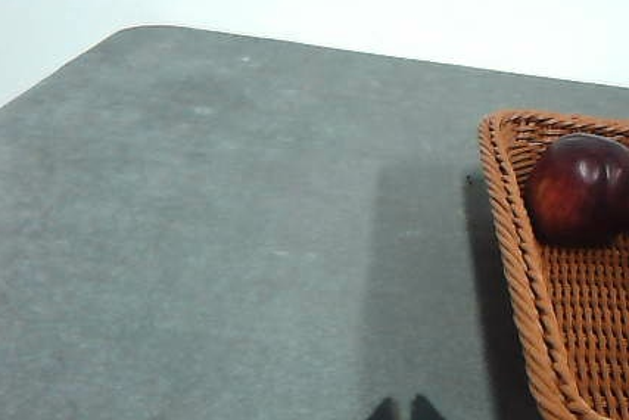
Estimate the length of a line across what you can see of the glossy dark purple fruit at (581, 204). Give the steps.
Physical span ≈ 6.3 cm
Edges: (581, 134), (581, 245)
Span in the image = 245 − 134 = 111 px
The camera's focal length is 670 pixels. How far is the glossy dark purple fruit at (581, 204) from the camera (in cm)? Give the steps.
Depth = focal length × physical span ÷ span in the image = 670 × 6.3 ÷ 111 = 38.0 cm
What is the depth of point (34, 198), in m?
0.386
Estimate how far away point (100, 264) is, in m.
0.341
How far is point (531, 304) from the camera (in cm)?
25.7
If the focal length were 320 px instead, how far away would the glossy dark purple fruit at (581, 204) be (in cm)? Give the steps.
Depth = focal length × physical span ÷ span in the image = 320 × 6.3 ÷ 111 = 18.2 cm
